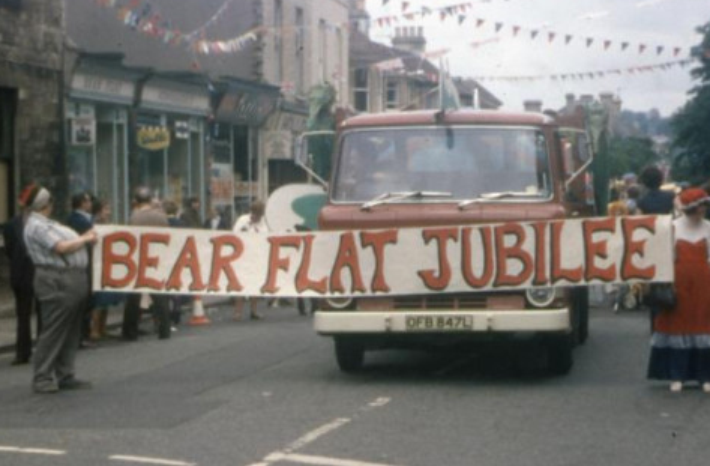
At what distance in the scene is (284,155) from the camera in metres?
46.8

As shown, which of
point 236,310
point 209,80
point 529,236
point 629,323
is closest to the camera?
point 529,236

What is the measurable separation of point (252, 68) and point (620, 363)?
29601mm

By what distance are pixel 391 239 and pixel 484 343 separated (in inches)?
122

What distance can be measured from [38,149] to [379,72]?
32171 millimetres

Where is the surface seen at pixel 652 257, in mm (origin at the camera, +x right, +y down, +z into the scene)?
(2622, 217, 14060)

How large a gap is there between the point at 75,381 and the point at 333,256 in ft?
8.41

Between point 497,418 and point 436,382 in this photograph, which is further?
point 436,382

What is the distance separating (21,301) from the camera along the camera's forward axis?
17.6m

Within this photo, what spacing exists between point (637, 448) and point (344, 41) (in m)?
43.8

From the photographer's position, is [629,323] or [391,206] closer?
[391,206]

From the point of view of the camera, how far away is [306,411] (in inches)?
495

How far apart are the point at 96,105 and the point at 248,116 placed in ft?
36.3

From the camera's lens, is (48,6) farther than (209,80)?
No

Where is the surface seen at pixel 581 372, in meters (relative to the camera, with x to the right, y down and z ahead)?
(2.16, 1.32, 15.21)

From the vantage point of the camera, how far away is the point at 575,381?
569 inches

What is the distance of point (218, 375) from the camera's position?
1538 centimetres

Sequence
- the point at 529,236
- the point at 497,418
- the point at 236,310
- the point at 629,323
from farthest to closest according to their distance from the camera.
1. the point at 236,310
2. the point at 629,323
3. the point at 529,236
4. the point at 497,418

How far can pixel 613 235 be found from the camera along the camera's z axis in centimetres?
1430

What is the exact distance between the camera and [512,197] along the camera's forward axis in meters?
14.7

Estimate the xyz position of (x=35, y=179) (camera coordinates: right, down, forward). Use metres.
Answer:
(-5.22, -0.87, 26.89)

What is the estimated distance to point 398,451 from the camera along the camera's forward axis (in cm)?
1052

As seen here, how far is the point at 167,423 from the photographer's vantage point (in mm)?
12095
